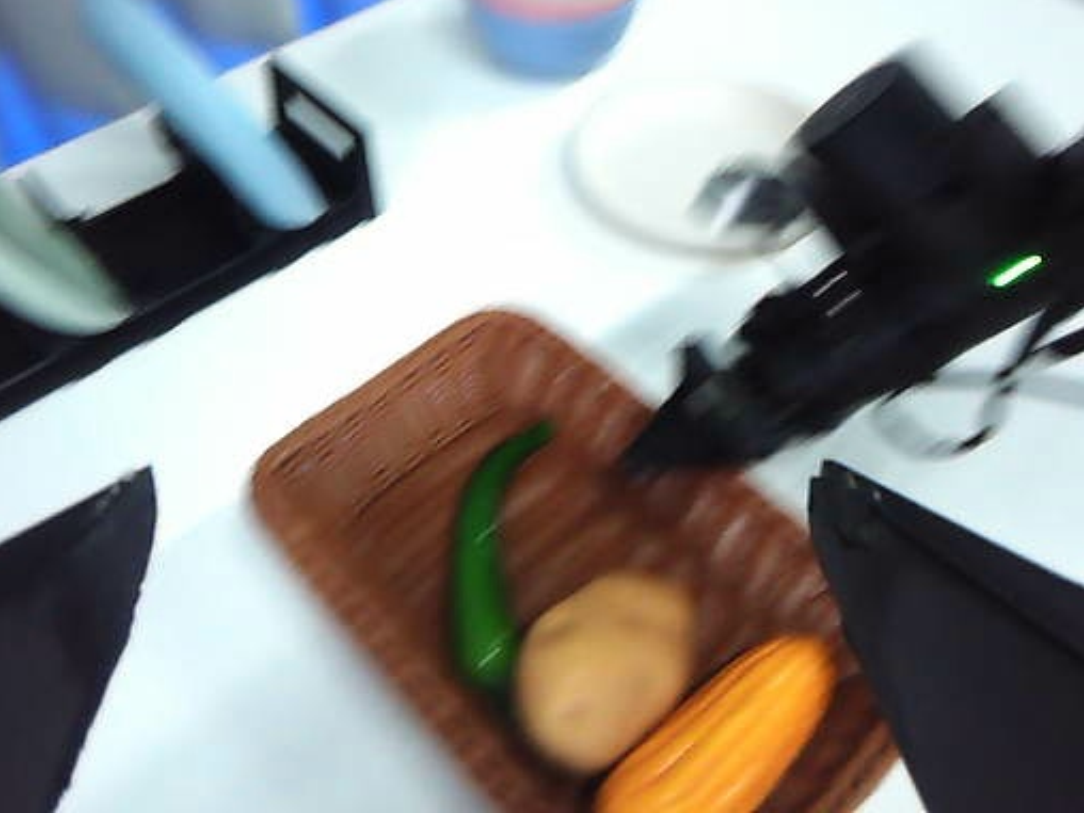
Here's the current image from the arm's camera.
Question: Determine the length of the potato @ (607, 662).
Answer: 99 millimetres.

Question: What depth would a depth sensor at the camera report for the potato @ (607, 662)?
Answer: 415 millimetres.

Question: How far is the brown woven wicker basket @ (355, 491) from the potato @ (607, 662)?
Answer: 178 millimetres.

